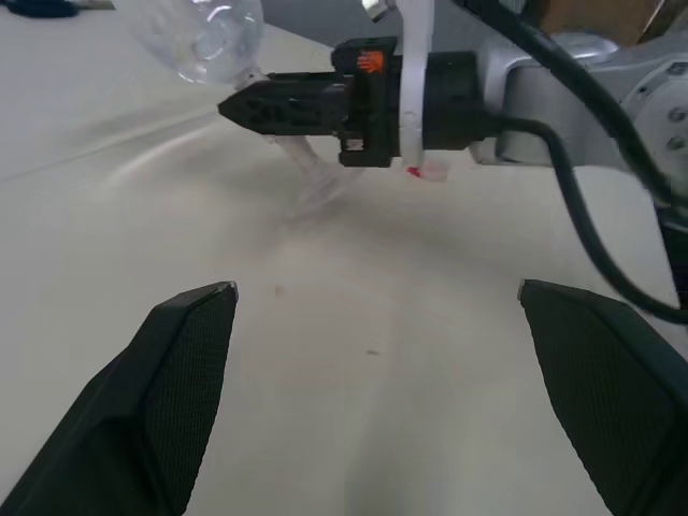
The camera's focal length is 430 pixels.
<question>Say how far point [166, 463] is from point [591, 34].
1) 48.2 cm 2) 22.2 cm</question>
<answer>2)</answer>
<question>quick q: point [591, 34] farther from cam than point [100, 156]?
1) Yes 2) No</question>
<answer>2)</answer>
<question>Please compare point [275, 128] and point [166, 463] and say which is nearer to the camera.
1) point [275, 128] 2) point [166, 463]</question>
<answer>2)</answer>
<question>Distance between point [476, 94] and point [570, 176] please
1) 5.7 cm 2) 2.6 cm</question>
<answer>1)</answer>
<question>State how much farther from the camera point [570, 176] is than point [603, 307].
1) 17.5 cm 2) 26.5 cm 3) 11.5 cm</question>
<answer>3)</answer>
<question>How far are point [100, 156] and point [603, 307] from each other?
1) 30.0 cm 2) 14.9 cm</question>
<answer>1)</answer>
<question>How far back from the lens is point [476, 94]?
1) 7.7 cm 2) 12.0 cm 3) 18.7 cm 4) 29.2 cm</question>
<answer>3)</answer>
